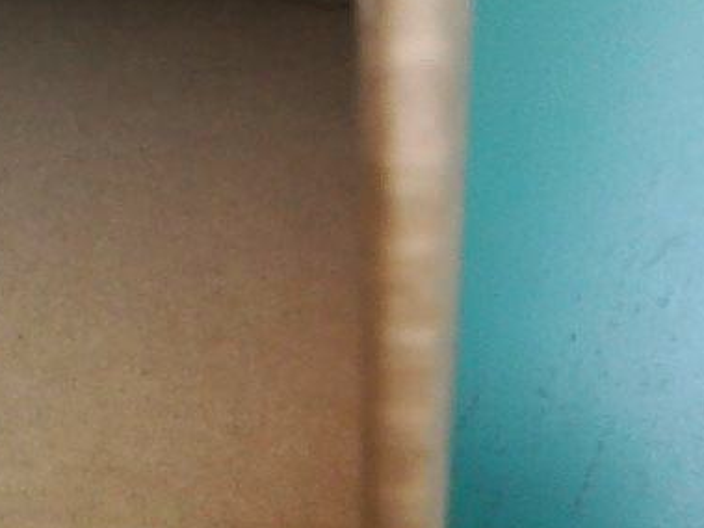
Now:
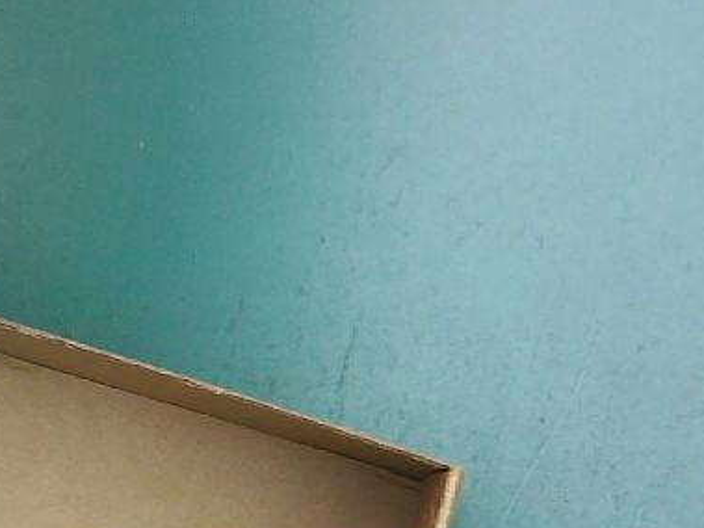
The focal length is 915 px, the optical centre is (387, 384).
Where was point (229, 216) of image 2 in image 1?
[472, 303]
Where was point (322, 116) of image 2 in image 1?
[588, 196]
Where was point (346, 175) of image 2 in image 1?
[609, 265]
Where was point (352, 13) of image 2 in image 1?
[636, 81]
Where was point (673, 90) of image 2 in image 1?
out of view
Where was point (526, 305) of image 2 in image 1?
out of view
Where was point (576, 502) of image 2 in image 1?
out of view
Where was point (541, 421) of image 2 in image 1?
out of view
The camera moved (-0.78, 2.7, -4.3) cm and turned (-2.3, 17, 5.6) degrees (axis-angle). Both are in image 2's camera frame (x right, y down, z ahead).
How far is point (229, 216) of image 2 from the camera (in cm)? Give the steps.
In image 1: (472, 303)
Lens distortion: small
Corrected for the turn = (472, 303) rotated by (2.3, -17, -5.6) degrees = (187, 269)
Shift in y = 269 - 216 = 53 px
Pixels from centre = 269 - 384 = -115 px
Depth = (focal length * move down - pixels from centre * move ahead) / shift = (915 * 2.7 - (-115) * (-4.3)) / 53 = (2470.5 - 494.5) / 53 = 1976 / 53 = 37.3 cm
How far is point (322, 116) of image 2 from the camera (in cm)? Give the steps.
In image 1: (588, 196)
Lens distortion: small
Corrected for the turn = (588, 196) rotated by (2.3, -17, -5.6) degrees = (293, 155)
Shift in y = 155 - 116 = 39 px
Pixels from centre = 155 - 384 = -229 px
Depth = (focal length * move down - pixels from centre * move ahead) / shift = (915 * 2.7 - (-229) * (-4.3)) / 39 = (2470.5 - 984.7) / 39 = 1485.8 / 39 = 38.1 cm
